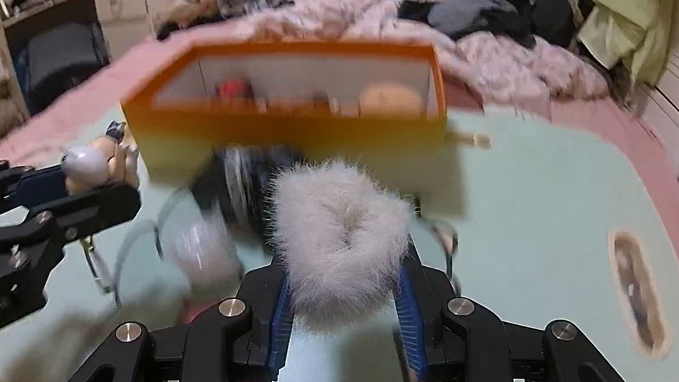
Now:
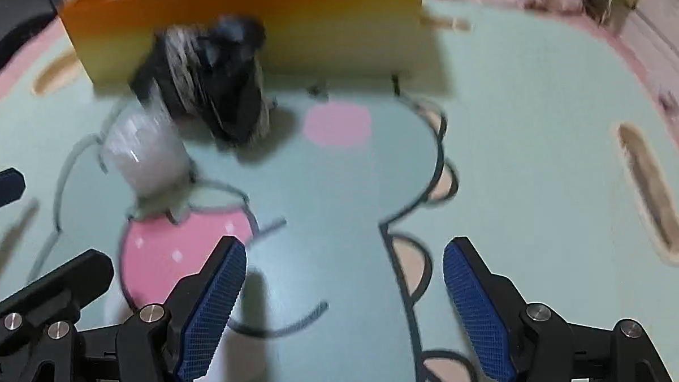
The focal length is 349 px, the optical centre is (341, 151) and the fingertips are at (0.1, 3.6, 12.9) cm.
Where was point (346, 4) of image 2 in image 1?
[377, 139]
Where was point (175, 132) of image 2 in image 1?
[229, 239]
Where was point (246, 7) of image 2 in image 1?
[292, 131]
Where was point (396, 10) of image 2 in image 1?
[419, 147]
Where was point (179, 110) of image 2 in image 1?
[232, 219]
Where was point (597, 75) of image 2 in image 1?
[601, 183]
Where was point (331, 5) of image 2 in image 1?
[363, 140]
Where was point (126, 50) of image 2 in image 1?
[183, 150]
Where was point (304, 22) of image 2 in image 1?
[340, 151]
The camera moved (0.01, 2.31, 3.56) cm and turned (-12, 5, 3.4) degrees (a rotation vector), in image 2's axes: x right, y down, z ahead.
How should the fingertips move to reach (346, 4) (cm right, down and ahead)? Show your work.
Match in image 1: (377, 139)
Lens distortion: too large to triangulate
Estimated depth ≈ 16.3 cm
Right of the camera ≈ 0.3 cm
Down from the camera ≈ -7.4 cm
From the fingertips = (right, down, depth) - fingertips = (0.3, -7.4, 16.3) - (0.1, 3.6, 12.9) = (0.2, -11.0, 3.4) cm
Is that point where the fingertips would close? no
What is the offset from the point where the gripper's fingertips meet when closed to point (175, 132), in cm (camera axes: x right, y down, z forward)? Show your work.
Match in image 1: (229, 239)
Lens distortion: too large to triangulate
Estimated depth ≈ 13.3 cm
Right of the camera ≈ -6.9 cm
Down from the camera ≈ -0.8 cm
From the fingertips = (right, down, depth) - fingertips = (-6.9, -0.8, 13.3) - (0.1, 3.6, 12.9) = (-7.0, -4.4, 0.4) cm
Is that point where the fingertips would close? no
